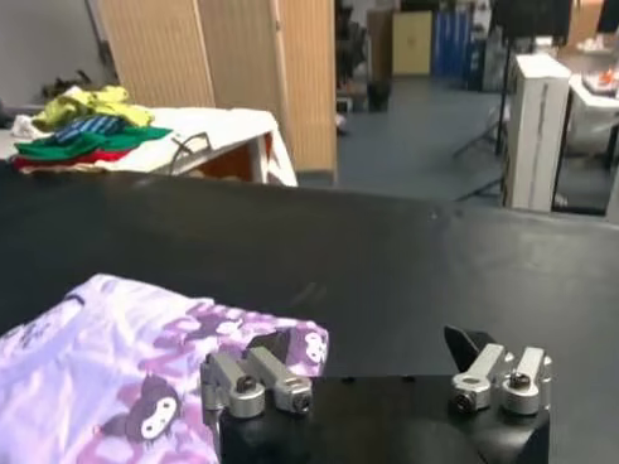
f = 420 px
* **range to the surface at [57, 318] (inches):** 15
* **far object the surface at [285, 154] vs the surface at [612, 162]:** surface at [612, 162]
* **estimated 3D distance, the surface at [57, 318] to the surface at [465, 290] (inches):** 15
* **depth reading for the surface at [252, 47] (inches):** 88
